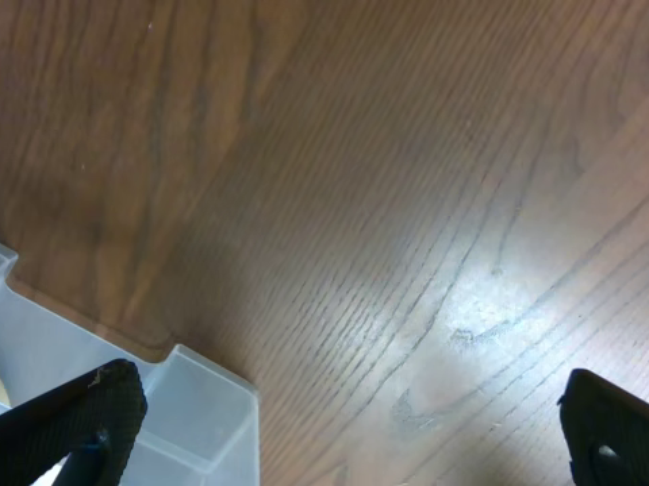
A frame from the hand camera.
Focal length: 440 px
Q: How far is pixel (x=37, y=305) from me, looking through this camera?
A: 267 mm
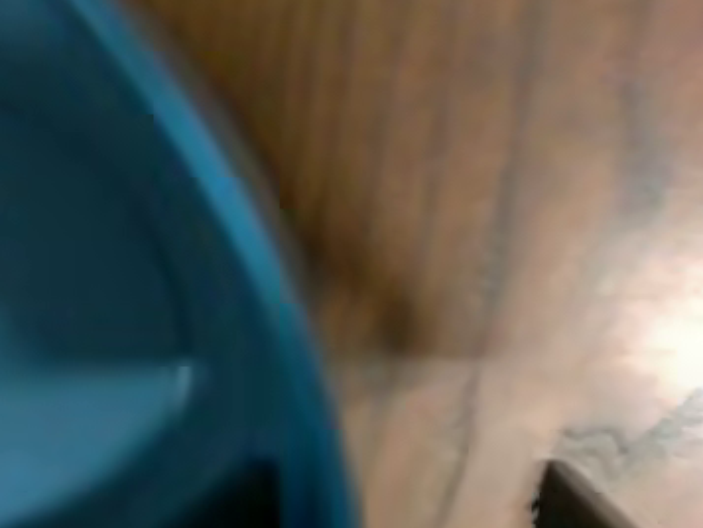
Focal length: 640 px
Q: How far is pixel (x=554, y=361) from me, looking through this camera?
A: 117 mm
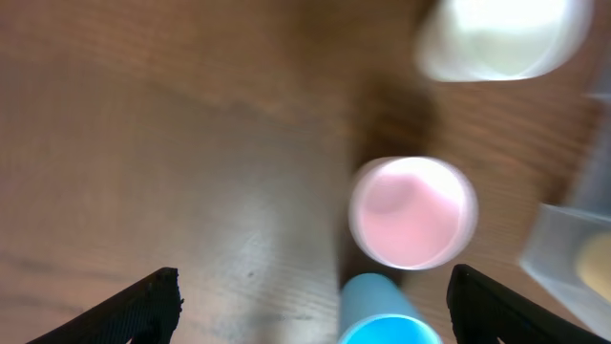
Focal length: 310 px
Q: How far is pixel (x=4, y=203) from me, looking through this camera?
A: 291 mm
